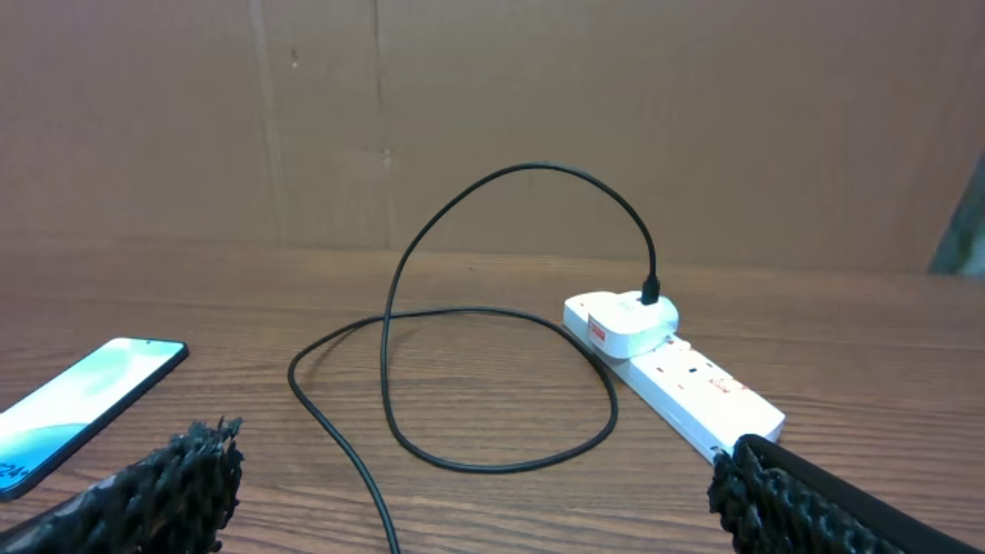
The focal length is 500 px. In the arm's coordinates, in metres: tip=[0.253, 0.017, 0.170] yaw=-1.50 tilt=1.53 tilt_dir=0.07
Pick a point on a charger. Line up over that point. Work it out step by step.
Charger: at (493, 308)
Going straight down, the gripper lands: below the image
Error right in the image ≈ 0.006 m
Error up in the image ≈ 0.369 m
Image right, in the arm's axes = (cos(yaw), sin(yaw)) = (cos(-1.50), sin(-1.50)) = (0.071, -0.997)
Image up, in the arm's axes = (-sin(yaw), cos(yaw)) = (0.997, 0.071)
Move = error right × image right + error up × image up = 0.006 × (0.071, -0.997) + 0.369 × (0.997, 0.071) = (0.368, 0.020) m
Target = tip + move = (0.253, 0.017) + (0.368, 0.020) = (0.621, 0.037) m
Length of the move = √(0.368² + 0.020²) = 0.369 m
Lined up before the move (within 0.02 m)? 0.369 ≥ 0.02, so no
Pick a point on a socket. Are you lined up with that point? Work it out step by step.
Socket: at (687, 382)
Going straight down, the gripper lands: below the image
Error right in the image ≈ 0.146 m
Error up in the image ≈ 0.221 m
Image right, in the arm's axes = (cos(yaw), sin(yaw)) = (cos(-1.50), sin(-1.50)) = (0.071, -0.997)
Image up, in the arm's axes = (-sin(yaw), cos(yaw)) = (0.997, 0.071)
Move = error right × image right + error up × image up = 0.146 × (0.071, -0.997) + 0.221 × (0.997, 0.071) = (0.231, -0.130) m
Target = tip + move = (0.253, 0.017) + (0.231, -0.130) = (0.484, -0.113) m
Length of the move = √(0.231² + (-0.130)²) = 0.265 m
Lined up (within 0.02 m)? 0.265 ≥ 0.02, so no
